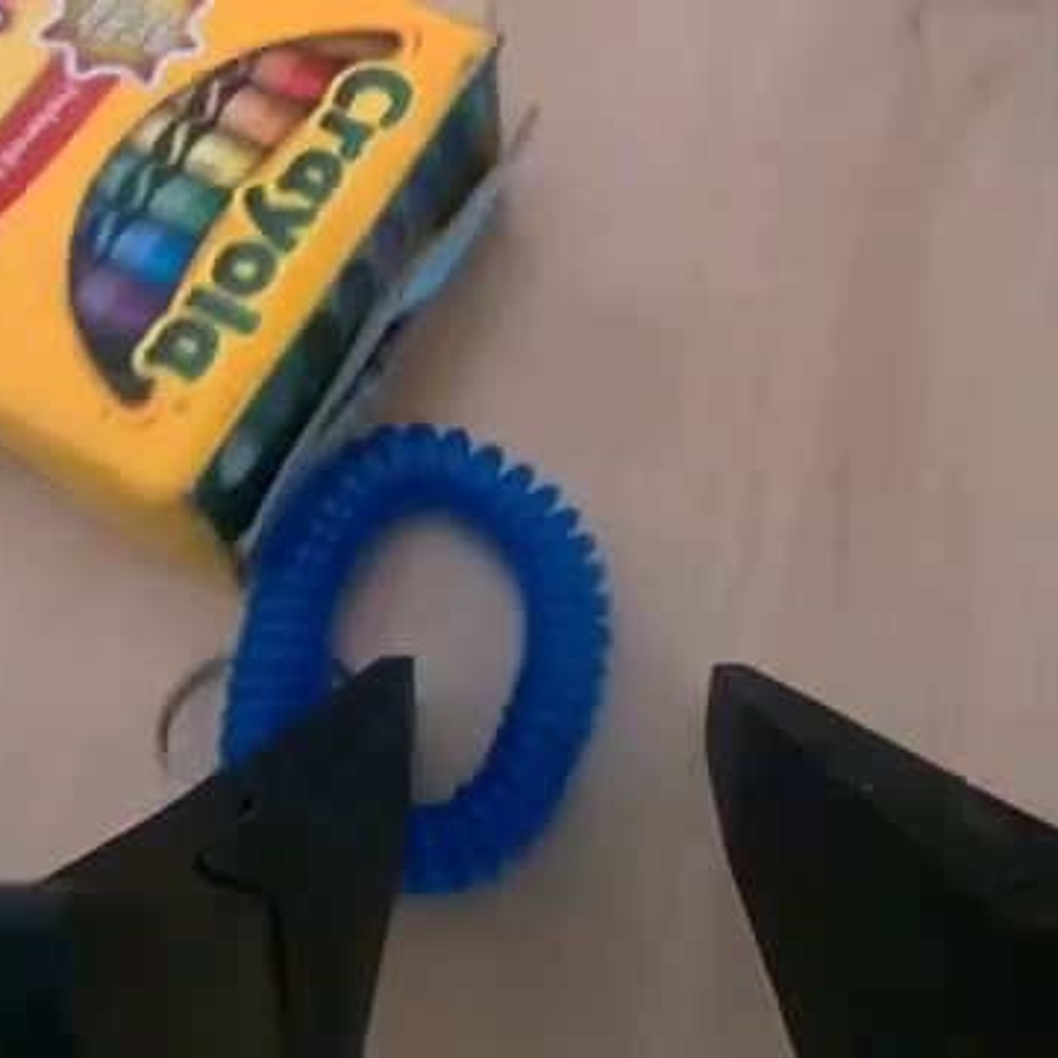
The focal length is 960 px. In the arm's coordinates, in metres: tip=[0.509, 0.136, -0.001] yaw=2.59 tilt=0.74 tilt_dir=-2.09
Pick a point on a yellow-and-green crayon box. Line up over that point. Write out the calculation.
Yellow-and-green crayon box: at (60, 218)
Spot straight below the gripper: (583, 695)
Error right in the picture ~ -0.061 m
Error up in the picture ~ 0.051 m
Picture right, in the arm's axes = (cos(yaw), sin(yaw)) = (cos(2.59), sin(2.59)) = (-0.852, 0.524)
Picture up, in the arm's axes = (-sin(yaw), cos(yaw)) = (-0.524, -0.852)
Move = error right * picture right + error up * picture up = -0.061 * (-0.852, 0.524) + 0.051 * (-0.524, -0.852) = (0.025, -0.075) m
Goal = tip + move = (0.509, 0.136) + (0.025, -0.075) = (0.534, 0.061) m
Length of the move = sqrt(0.025**2 + (-0.075)**2) = 0.079 m
Lined up to begin with (within 0.02 m)? 0.079 >= 0.02, so no
